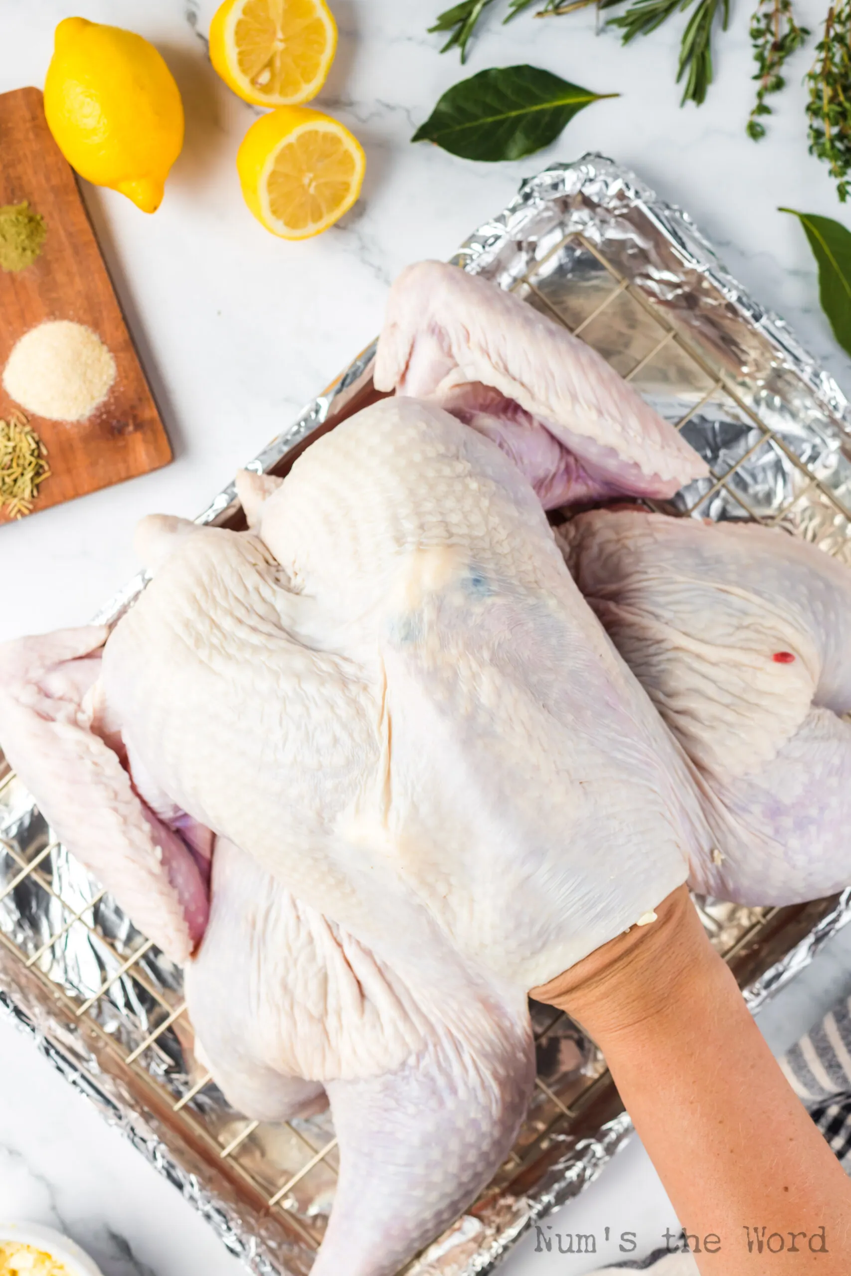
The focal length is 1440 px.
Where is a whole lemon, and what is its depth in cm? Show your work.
Location: (114, 110)
Edges: (76, 18), (154, 210)
Size in pixels = √((154 - 76)² + (210 - 18)²) = 207 px
Real size ≈ 8.7 cm
Depth = focal length × real size / size in pixels = 1440 × 8.7 / 207 = 60.5 cm
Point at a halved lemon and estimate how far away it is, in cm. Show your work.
Location: (300, 171)
Edges: (293, 106), (305, 238)
Size in pixels = √((305 - 293)² + (238 - 106)²) = 133 px
Real size ≈ 5.7 cm
Depth = focal length × real size / size in pixels = 1440 × 5.7 / 133 = 61.7 cm
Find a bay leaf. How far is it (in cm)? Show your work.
Location: (503, 112)
Edges: (414, 135), (615, 94)
Size in pixels = √((615 - 414)² + (135 - 94)²) = 205 px
Real size ≈ 9.1 cm
Depth = focal length × real size / size in pixels = 1440 × 9.1 / 205 = 63.9 cm
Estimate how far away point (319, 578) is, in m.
0.513
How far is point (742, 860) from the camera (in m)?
0.542
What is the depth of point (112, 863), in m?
0.548
